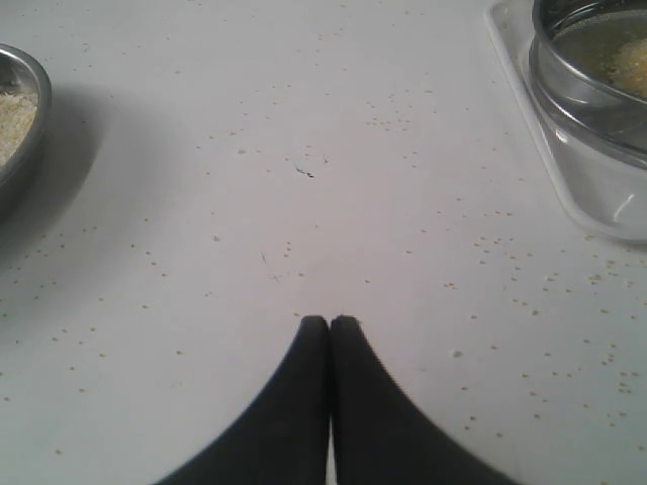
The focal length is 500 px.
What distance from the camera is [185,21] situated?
1.502 feet

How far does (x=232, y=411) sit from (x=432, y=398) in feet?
0.295

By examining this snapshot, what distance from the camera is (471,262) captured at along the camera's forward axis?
0.888 feet

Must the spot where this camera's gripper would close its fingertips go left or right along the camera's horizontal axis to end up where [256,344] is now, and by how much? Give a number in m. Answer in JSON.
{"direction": "left", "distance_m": 0.034}

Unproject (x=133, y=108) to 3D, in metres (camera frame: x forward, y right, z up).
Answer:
(0.378, -0.142, 0.084)

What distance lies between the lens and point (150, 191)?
0.320m

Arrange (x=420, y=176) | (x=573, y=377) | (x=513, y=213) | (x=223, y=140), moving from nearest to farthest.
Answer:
(x=573, y=377) < (x=513, y=213) < (x=420, y=176) < (x=223, y=140)

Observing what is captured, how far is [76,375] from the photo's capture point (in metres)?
0.242

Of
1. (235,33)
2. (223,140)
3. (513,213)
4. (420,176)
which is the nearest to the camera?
(513,213)

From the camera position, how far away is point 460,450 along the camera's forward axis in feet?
0.218

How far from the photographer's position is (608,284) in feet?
0.843

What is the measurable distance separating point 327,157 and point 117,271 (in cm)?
14.7

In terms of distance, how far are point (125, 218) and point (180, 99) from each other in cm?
11.9

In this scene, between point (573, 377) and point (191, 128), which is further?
point (191, 128)

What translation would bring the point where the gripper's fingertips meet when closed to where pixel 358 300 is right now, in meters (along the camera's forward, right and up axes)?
(0.139, 0.017, -0.010)

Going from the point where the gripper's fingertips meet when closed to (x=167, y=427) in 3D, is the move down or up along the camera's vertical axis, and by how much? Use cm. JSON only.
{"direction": "down", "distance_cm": 6.0}

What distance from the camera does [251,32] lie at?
17.30 inches

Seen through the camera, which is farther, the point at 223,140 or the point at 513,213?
the point at 223,140

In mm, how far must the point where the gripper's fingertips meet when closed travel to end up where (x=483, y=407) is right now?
131

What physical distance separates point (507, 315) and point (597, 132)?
0.467ft

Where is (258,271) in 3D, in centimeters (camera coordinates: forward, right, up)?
(27.5, -3.5, -2.8)

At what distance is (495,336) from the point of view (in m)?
0.241

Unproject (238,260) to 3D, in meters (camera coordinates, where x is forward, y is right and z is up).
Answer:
(0.281, -0.047, -0.023)

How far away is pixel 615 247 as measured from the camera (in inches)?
10.70

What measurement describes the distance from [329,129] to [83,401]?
22.1 centimetres

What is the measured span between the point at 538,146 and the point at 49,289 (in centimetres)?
30.3

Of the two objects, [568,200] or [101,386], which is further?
[568,200]
